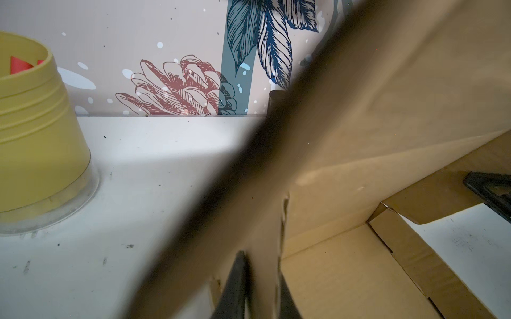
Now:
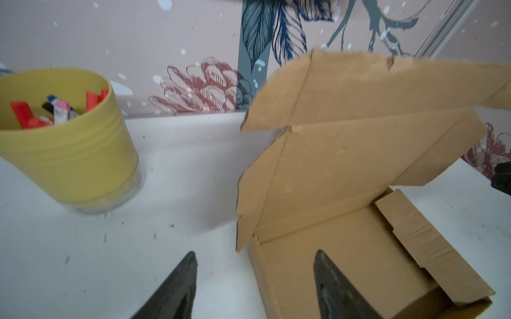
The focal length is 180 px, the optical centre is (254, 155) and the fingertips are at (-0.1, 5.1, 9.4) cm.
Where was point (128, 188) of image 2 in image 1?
[72, 197]
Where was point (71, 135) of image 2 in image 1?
out of view
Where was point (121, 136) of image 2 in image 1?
[63, 121]
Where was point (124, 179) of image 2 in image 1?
[66, 183]
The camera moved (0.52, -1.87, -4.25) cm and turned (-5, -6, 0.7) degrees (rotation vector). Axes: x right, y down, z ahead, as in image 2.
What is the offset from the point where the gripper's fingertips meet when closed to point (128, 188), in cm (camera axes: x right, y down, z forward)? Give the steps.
Match in image 1: (72, 197)
Lens distortion: small
Without the rotation = (72, 197) rotated by (5, 6, -0.7) degrees = (109, 180)
Disparity in x = 109 - 128 = -19 px
Pixels from centre = 109 - 254 = -145 px
Depth = (focal length · move right - pixels from centre · move ahead) / disparity = (180 · 0.52 - (-145) · (-4.25)) / (-19) = (93.6 - 616.25) / (-19) = -522.65 / (-19) = 27.5 cm
Right of the camera ≈ -19.3 cm
Down from the camera ≈ 4.7 cm
Offset = (right, down, depth) - fingertips = (-19.3, 4.7, 27.5) - (-0.1, 5.1, 9.4) = (-19.2, -0.4, 18.1) cm
Would closing now pinch that exact spot? no
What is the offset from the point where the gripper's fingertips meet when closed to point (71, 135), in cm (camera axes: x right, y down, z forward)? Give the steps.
Match in image 1: out of view, so can't triangulate
Depth ≈ 17.3 cm
Right of the camera ≈ -17.7 cm
Down from the camera ≈ -1.8 cm
Offset = (right, down, depth) - fingertips = (-17.7, -1.8, 17.3) - (-0.1, 5.1, 9.4) = (-17.6, -6.9, 7.9) cm
Would closing now pinch that exact spot? no
